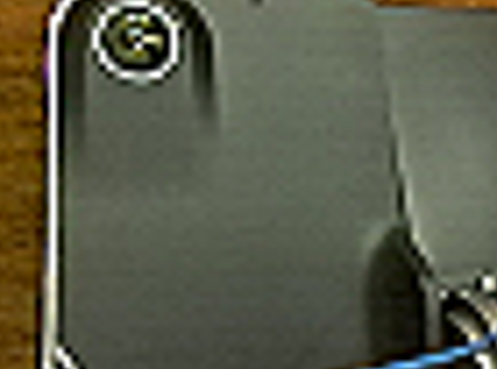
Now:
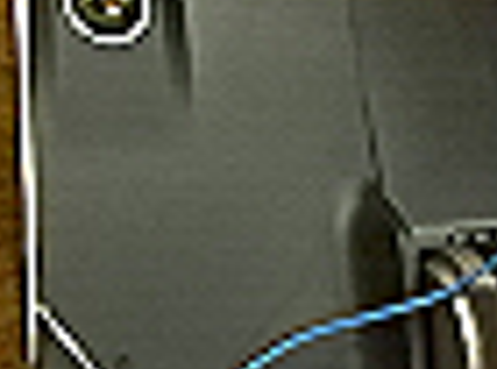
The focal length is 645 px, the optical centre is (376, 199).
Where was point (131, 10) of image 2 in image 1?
[159, 45]
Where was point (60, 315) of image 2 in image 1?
[75, 356]
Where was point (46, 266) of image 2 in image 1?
[65, 307]
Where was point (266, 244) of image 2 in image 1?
[287, 287]
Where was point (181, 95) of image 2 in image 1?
[206, 132]
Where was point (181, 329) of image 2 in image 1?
out of view
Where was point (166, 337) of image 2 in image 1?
out of view
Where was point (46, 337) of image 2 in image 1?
out of view
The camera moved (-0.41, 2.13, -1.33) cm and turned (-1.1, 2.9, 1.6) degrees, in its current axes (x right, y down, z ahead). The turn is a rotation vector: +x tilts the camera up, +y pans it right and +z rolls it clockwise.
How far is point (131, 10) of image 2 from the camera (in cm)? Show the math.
Same point in image 1: (159, 45)
Lens distortion: small
Without the rotation = (159, 45) rotated by (1.1, -2.9, -1.6) degrees = (116, 36)
Disparity in y = 36 - 10 = 26 px
Pixels from centre = 36 - 199 = -163 px
Depth = (focal length * move down - pixels from centre * move ahead) / disparity = (645 * 2.13 - (-163) * (-1.33)) / 26 = (1373.85 - 216.79) / 26 = 1157.06 / 26 = 44.5 cm
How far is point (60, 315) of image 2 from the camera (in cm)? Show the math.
Same point in image 1: (75, 356)
Lens distortion: small
Without the rotation = (75, 356) rotated by (1.1, -2.9, -1.6) degrees = (40, 356)
Disparity in y = 356 - 315 = 41 px
Pixels from centre = 356 - 199 = 157 px
Depth = (focal length * move down - pixels from centre * move ahead) / disparity = (645 * 2.13 - 157 * (-1.33)) / 41 = (1373.85 - (-208.81)) / 41 = 1582.66 / 41 = 38.6 cm
